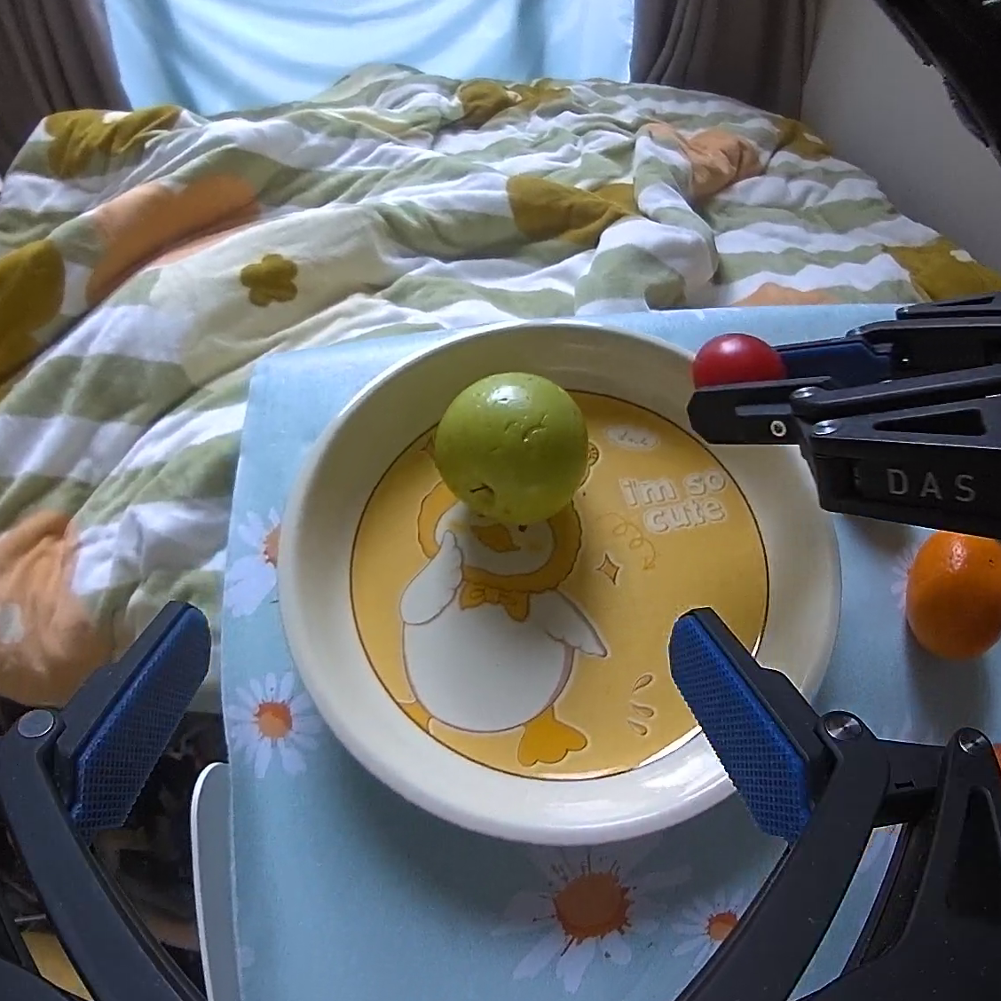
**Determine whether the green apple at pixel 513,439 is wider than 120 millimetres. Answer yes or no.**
no

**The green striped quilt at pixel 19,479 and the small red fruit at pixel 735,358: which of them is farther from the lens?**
the green striped quilt

